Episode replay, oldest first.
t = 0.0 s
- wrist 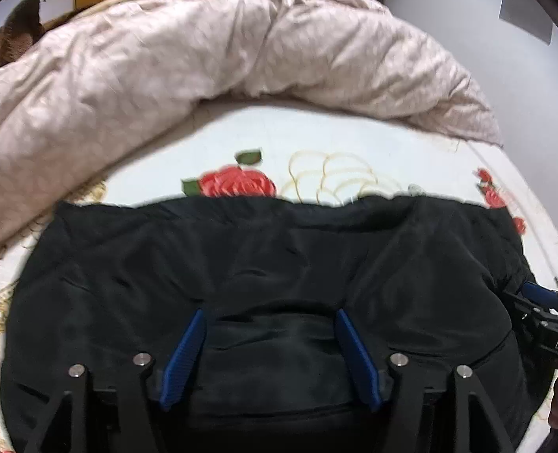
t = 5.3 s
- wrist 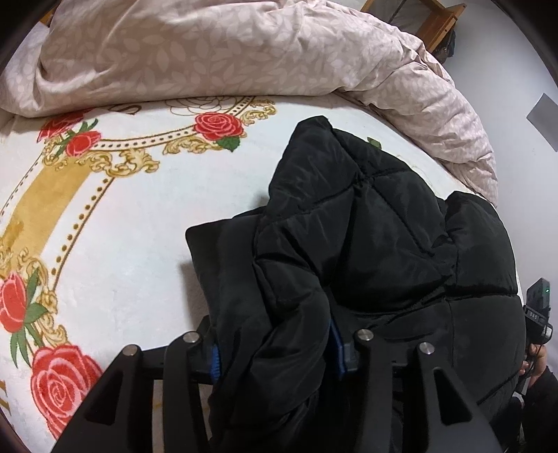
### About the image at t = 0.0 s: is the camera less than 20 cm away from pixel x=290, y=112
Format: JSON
{"estimate": false}

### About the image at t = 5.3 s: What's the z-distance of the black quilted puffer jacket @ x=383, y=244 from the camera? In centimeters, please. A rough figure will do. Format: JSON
{"estimate_cm": 12}

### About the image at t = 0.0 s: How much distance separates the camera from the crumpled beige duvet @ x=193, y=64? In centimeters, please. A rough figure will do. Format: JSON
{"estimate_cm": 27}

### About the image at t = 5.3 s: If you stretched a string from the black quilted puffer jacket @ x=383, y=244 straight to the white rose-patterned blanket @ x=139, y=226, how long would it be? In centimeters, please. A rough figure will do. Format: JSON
{"estimate_cm": 17}

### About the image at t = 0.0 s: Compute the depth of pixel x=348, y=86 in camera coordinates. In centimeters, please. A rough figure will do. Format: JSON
{"estimate_cm": 39}

